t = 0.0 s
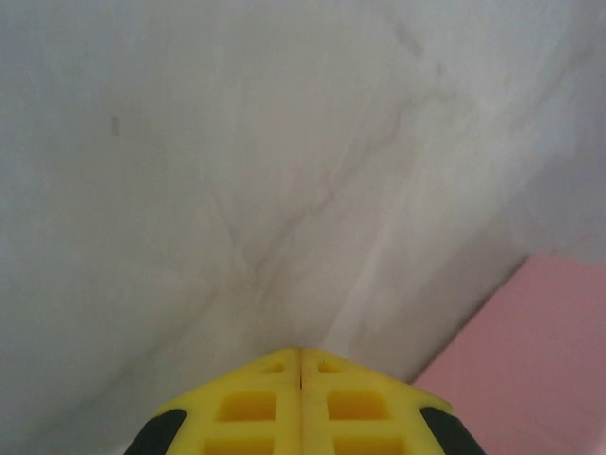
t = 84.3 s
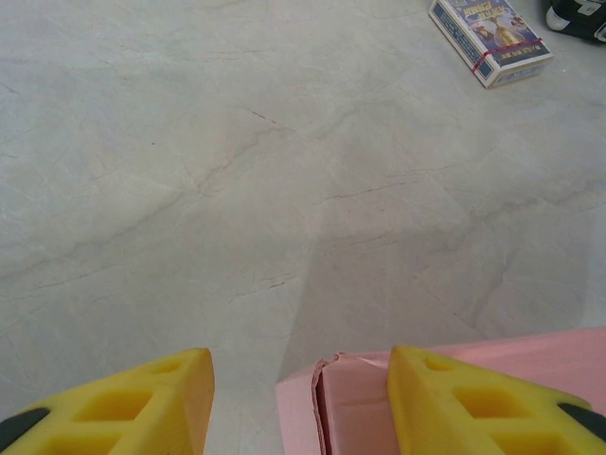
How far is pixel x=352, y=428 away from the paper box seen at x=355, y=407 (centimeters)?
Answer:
0.4 cm
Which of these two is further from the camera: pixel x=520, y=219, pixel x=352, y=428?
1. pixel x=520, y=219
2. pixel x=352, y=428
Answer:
1
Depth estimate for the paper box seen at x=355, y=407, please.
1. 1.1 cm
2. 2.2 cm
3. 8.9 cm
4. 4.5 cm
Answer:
3
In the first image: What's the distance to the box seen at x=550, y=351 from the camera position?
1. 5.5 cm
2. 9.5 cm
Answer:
2
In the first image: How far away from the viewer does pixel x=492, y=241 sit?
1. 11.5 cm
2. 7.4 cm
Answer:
1
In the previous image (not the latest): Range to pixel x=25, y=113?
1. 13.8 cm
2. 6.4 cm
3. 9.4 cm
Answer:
2
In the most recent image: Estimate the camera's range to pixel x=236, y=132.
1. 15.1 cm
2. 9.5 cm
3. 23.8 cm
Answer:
3
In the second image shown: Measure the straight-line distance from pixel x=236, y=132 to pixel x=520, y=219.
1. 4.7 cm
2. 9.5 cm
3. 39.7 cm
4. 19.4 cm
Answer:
4
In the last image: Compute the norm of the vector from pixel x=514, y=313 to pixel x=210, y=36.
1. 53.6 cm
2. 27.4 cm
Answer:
2
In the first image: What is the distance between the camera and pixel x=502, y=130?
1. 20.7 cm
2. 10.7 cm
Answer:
2
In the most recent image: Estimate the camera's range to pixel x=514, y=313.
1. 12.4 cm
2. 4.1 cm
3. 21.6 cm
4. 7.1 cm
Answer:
3
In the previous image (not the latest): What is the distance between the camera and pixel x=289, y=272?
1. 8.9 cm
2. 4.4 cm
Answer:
1
